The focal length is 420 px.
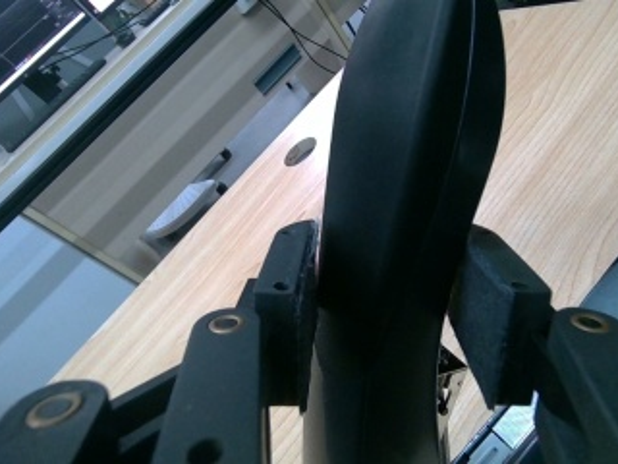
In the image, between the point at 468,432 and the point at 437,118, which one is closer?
the point at 437,118

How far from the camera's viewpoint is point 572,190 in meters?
0.265

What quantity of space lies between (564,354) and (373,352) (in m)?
0.037

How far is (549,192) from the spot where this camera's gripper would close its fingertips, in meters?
0.222

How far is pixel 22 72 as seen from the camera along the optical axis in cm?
153.9

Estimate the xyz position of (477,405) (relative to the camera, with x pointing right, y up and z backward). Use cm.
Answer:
(9.3, -9.5, -22.3)

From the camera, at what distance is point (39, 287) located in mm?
1339

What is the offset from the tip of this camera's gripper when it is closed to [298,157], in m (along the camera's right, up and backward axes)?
(-0.030, 0.100, -0.415)

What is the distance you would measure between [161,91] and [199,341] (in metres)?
1.515

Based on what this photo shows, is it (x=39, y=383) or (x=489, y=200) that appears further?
(x=39, y=383)

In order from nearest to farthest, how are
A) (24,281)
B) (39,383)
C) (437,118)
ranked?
(437,118) < (24,281) < (39,383)

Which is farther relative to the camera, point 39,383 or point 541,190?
point 39,383

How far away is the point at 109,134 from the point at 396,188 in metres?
1.481

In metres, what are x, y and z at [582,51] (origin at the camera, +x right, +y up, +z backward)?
(0.230, 0.152, -0.335)

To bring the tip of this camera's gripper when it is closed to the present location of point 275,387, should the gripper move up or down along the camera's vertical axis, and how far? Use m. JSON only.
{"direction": "down", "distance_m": 0.022}

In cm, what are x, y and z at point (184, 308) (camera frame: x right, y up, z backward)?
(-13.6, -8.4, -47.1)

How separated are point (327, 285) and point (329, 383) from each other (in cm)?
2.3

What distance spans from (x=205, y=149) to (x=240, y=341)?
157.0 centimetres

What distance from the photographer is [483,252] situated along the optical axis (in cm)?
8.4

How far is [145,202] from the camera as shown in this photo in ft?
4.907

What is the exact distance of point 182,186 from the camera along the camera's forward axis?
1552mm

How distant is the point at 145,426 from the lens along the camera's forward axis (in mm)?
66

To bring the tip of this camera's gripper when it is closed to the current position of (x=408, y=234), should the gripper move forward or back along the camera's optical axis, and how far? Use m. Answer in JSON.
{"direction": "back", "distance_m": 0.033}

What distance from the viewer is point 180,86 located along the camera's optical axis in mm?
1450

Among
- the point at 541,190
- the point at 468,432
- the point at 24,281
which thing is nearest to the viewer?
the point at 468,432

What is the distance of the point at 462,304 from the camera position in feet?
0.291

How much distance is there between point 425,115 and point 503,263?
1.27 inches
